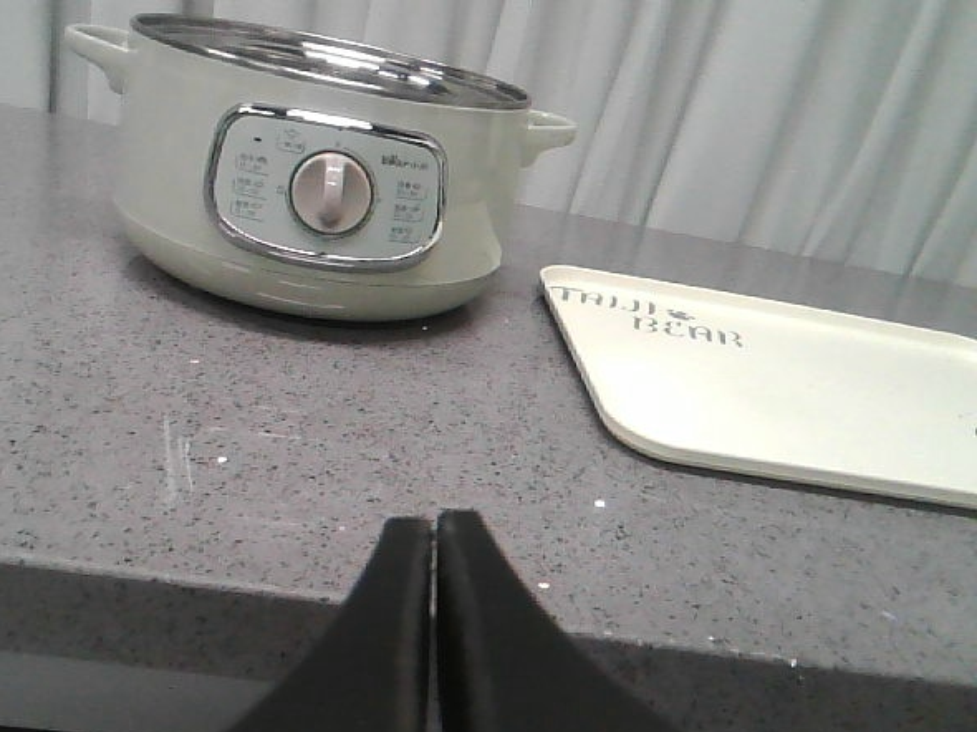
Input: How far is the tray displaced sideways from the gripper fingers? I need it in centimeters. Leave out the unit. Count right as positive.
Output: 19.0
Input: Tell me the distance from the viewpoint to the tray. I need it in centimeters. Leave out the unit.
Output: 50.1
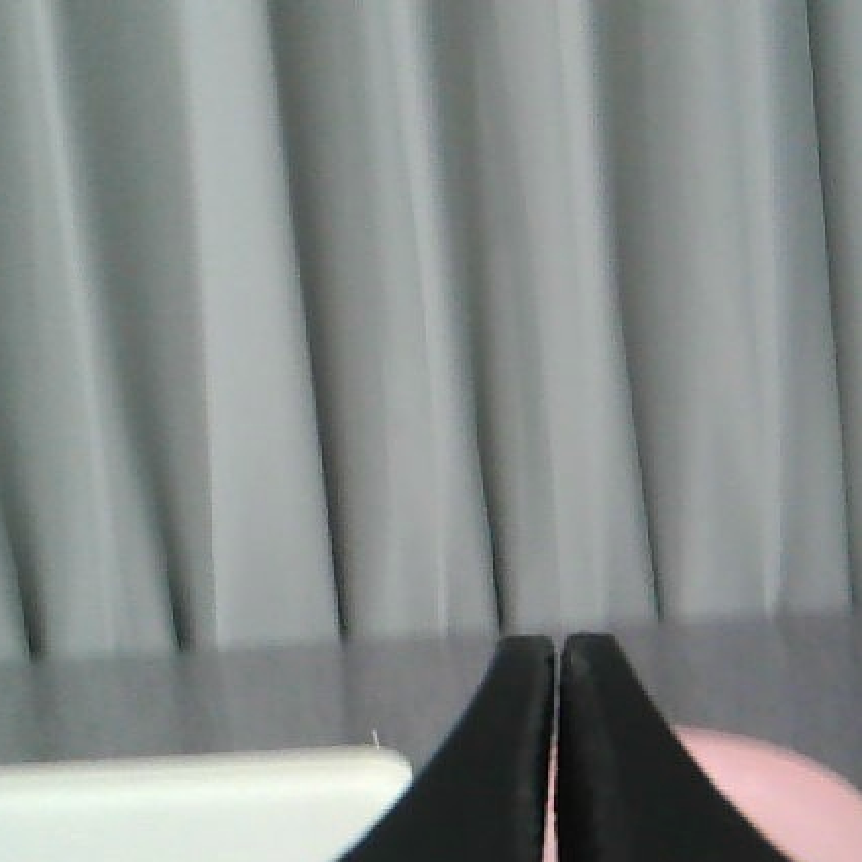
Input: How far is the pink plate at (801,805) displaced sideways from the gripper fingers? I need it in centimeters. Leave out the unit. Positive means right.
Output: 10.9
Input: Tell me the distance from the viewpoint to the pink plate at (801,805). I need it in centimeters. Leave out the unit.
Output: 44.9
